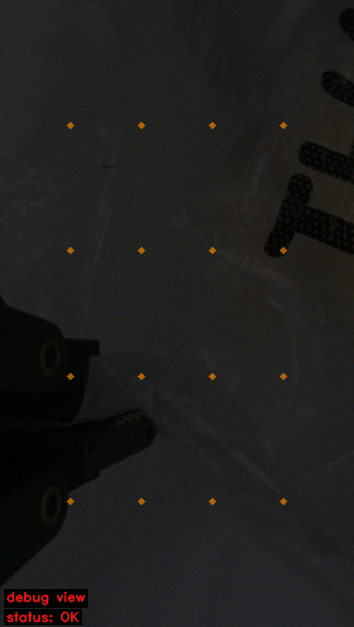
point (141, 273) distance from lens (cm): 18.1
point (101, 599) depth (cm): 15.4
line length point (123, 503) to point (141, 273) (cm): 9.0
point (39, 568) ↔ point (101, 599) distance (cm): 2.8
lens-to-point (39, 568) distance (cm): 14.5
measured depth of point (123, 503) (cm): 16.5
